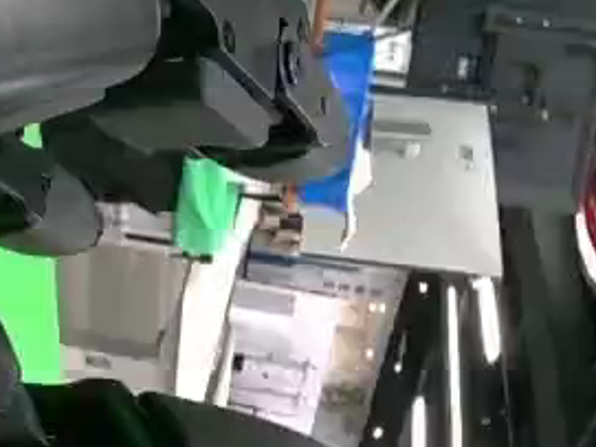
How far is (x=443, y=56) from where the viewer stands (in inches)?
99.56

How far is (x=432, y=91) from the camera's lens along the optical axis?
2523 mm

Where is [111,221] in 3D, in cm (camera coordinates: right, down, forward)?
(-26.4, -0.3, 121.0)

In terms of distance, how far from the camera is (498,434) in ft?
19.52

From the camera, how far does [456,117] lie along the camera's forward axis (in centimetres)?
187.7

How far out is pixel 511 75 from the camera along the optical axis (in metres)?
2.47

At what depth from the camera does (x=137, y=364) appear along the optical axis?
147.9cm

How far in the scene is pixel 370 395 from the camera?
6.53m

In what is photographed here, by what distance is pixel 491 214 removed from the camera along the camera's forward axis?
165.2 cm

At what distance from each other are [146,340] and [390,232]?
1.550ft

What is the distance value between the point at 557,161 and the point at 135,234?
1554 millimetres

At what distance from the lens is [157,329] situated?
1.51 meters

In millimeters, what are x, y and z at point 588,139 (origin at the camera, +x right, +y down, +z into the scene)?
(764, -218, 2463)

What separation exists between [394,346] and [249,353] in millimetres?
1079

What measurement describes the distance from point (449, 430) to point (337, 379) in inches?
35.53

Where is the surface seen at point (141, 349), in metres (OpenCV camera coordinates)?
(-0.274, 0.221, 1.494)
